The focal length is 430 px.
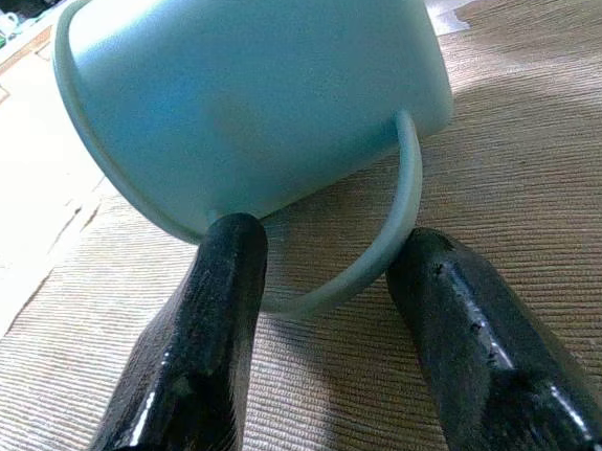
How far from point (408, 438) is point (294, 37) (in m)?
0.08

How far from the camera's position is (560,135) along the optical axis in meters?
0.11

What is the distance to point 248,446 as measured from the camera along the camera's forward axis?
0.09 metres

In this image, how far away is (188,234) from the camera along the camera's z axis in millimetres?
113

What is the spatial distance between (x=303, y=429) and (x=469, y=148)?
86mm

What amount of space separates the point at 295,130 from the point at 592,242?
0.07m

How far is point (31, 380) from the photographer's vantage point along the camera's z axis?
0.474ft

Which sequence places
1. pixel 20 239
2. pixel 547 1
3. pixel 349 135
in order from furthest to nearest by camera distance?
pixel 20 239
pixel 547 1
pixel 349 135

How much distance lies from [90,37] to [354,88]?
0.06 meters

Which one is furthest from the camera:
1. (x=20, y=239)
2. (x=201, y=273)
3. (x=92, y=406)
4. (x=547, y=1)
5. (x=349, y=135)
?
(x=20, y=239)

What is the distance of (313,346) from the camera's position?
102mm

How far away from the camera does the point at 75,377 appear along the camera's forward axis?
0.14 meters

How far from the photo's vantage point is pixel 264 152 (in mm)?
99

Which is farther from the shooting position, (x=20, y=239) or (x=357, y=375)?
(x=20, y=239)

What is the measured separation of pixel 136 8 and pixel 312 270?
77 millimetres

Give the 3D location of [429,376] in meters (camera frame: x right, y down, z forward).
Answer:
(0.026, 0.031, 0.088)

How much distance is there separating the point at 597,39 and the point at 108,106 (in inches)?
5.52

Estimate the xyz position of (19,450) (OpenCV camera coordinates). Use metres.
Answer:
(-0.082, 0.065, 0.124)

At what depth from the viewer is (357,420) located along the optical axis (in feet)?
0.28

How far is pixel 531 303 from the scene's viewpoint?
86 mm

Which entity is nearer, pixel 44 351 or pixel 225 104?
pixel 225 104

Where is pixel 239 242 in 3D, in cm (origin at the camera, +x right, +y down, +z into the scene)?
(-1.3, 0.3, 8.9)

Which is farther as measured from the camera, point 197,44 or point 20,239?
point 20,239
